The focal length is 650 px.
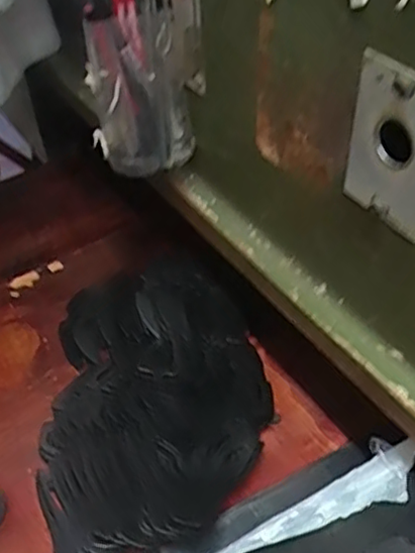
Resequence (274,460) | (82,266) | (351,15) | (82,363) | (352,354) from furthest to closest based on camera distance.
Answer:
(82,266)
(82,363)
(274,460)
(352,354)
(351,15)

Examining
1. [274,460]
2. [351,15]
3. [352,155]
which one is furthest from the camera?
[274,460]

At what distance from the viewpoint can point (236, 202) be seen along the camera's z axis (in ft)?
1.732

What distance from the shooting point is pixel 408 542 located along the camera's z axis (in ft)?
1.320

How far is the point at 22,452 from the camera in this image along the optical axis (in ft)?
1.685

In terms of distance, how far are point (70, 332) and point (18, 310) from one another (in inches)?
2.56

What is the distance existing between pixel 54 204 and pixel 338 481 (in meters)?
0.465

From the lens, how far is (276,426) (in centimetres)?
52.4

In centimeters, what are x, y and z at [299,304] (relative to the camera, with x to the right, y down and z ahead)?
(6.6, 2.0, 46.9)

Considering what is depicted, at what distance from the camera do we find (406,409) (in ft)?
1.333

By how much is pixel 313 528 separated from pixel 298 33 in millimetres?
303

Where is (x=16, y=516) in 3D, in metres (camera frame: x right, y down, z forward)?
(-0.141, 0.177, 0.474)

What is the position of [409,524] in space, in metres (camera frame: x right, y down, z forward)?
(0.127, 0.157, 0.411)

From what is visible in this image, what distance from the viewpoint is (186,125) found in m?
0.536

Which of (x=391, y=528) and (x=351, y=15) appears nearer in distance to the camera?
(x=351, y=15)

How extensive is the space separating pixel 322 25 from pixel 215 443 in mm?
292

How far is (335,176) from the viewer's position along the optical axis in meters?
0.412

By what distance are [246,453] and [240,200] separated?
0.644 ft

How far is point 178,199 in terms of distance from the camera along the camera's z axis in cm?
58.1

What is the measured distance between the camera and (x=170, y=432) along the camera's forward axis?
48.2 cm

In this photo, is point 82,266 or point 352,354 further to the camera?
point 82,266

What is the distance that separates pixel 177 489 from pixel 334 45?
0.307 meters
